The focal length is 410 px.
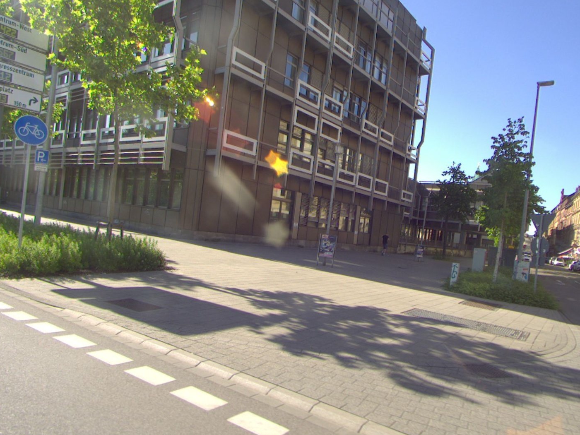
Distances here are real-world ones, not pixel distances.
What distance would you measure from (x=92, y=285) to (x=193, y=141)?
45.5 feet

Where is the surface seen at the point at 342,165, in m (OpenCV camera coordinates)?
(4.07, -3.79, 30.95)

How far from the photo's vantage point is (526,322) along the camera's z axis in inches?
360

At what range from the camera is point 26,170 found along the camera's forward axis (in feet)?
122

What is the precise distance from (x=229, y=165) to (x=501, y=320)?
1664 centimetres

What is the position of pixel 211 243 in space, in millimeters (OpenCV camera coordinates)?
(-3903, 1302, 20978)

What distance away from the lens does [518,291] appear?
13.0m

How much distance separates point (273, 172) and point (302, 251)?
4909mm

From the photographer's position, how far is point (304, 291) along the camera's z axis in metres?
10.0

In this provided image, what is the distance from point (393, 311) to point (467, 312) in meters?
2.36

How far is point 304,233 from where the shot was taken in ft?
90.7

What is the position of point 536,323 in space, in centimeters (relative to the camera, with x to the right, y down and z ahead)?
(591, 243, 925)

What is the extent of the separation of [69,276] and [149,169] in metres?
15.6

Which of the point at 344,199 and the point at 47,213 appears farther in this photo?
the point at 47,213

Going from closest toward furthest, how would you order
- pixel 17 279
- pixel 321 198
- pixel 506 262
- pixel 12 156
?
pixel 17 279 < pixel 506 262 < pixel 321 198 < pixel 12 156

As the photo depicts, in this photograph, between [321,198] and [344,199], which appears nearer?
[321,198]

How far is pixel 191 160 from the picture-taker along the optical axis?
21.3 metres

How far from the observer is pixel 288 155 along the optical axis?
24.5 metres

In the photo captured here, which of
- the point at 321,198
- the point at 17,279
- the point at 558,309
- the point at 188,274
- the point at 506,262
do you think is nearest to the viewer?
the point at 17,279

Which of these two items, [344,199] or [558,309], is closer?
[558,309]

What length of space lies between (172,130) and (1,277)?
13.4m

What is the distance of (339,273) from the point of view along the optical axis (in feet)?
48.9

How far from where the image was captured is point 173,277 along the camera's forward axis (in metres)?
10.1
